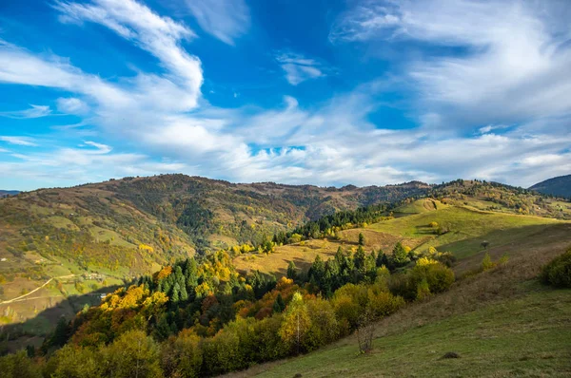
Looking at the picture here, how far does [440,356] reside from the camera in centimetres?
2602

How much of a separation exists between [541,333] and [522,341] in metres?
2.59

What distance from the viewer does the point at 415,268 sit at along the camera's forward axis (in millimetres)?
73062

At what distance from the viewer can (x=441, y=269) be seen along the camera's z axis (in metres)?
68.4

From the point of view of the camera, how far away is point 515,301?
39.0 m

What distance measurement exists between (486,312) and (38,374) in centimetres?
7632

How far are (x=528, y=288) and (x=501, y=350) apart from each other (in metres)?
27.0

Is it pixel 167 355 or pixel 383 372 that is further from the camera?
pixel 167 355

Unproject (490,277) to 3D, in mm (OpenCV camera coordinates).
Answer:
(37671, 16345, 54281)

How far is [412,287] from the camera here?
70.1 metres

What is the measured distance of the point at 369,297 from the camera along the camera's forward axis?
64312 mm

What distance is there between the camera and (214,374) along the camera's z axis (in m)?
62.9

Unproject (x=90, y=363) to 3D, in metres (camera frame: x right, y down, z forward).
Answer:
(-33.59, 30.14, 51.00)

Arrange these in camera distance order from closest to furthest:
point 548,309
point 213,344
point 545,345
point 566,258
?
point 545,345 → point 548,309 → point 566,258 → point 213,344

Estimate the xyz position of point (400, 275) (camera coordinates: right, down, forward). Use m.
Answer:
(29.44, 22.36, 75.88)

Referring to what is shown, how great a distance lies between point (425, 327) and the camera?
141 ft

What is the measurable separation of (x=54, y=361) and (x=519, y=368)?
8242 cm

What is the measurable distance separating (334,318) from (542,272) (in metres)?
35.9

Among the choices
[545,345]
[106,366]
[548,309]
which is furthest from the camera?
[106,366]

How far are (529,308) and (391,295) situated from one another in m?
33.6

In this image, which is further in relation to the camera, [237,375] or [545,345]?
[237,375]

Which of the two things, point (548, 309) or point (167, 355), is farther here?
point (167, 355)

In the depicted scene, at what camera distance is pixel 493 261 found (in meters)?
78.8
